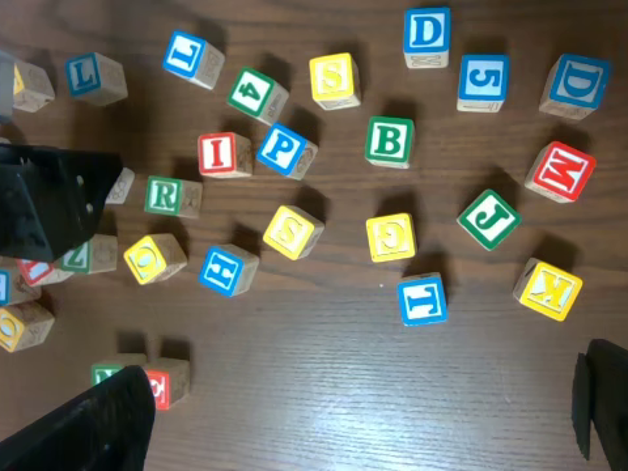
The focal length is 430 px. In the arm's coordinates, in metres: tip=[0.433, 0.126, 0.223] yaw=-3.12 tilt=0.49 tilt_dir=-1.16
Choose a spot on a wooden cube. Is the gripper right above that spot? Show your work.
Wooden cube: pixel (24, 321)
Going straight down, the gripper lands at: (413, 292)
Error right in the picture ≈ -0.332 m
Error up in the picture ≈ -0.036 m
Picture right, in the arm's axes = (cos(yaw), sin(yaw)) = (cos(-3.12), sin(-3.12)) = (-1.000, -0.022)
Picture up, in the arm's axes = (-sin(yaw), cos(yaw)) = (0.022, -1.000)
Move = error right × picture right + error up × picture up = -0.332 × (-1.000, -0.022) + (-0.036) × (0.022, -1.000) = (0.331, 0.043) m
Goal = tip + move = (0.433, 0.126) + (0.331, 0.043) = (0.764, 0.169) m
Distance to move = √(0.331² + 0.043²) = 0.334 m
Lined up (within 0.02 m)? 0.334 ≥ 0.02, so no
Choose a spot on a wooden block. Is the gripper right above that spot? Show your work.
Wooden block: pixel (93, 71)
Going straight down, the gripper lands at: (413, 292)
Error right in the picture ≈ -0.253 m
Error up in the picture ≈ 0.170 m
Picture right, in the arm's axes = (cos(yaw), sin(yaw)) = (cos(-3.12), sin(-3.12)) = (-1.000, -0.022)
Picture up, in the arm's axes = (-sin(yaw), cos(yaw)) = (0.022, -1.000)
Move = error right × picture right + error up × picture up = -0.253 × (-1.000, -0.022) + 0.170 × (0.022, -1.000) = (0.257, -0.164) m
Goal = tip + move = (0.433, 0.126) + (0.257, -0.164) = (0.690, -0.038) m
Distance to move = √(0.257² + (-0.164)²) = 0.305 m
Lined up (within 0.02 m)? 0.305 ≥ 0.02, so no
